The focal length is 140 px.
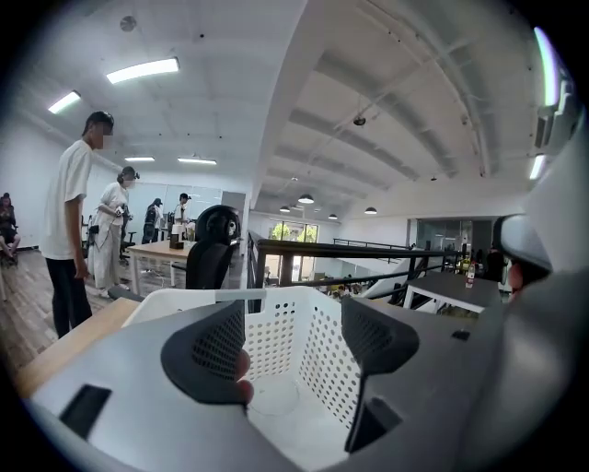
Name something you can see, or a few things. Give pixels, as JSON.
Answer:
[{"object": "clear cup", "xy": [272, 395]}, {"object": "basket", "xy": [318, 337]}]

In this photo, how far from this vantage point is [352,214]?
787.4 centimetres

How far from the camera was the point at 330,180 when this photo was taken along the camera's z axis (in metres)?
6.361

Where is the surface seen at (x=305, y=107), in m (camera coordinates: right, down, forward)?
(0.274, -2.972, 2.602)

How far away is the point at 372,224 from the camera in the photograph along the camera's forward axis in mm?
6977

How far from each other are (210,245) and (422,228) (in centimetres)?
860.9

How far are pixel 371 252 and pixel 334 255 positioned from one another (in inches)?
13.94

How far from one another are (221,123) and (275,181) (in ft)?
12.792

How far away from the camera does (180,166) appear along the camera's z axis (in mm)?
4286

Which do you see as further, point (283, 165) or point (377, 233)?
point (377, 233)

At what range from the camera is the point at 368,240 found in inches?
278.14

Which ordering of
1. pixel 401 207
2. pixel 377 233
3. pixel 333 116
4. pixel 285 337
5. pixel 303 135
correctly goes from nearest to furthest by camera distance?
pixel 285 337, pixel 333 116, pixel 303 135, pixel 401 207, pixel 377 233

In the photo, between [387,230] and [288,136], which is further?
[387,230]

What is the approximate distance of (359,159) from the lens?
4.502 m

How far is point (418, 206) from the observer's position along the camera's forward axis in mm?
4982

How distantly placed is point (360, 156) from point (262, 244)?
513.1cm

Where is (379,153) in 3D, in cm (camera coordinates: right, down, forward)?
(287.3, -266.9, 382.3)

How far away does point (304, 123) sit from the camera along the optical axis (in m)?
3.002
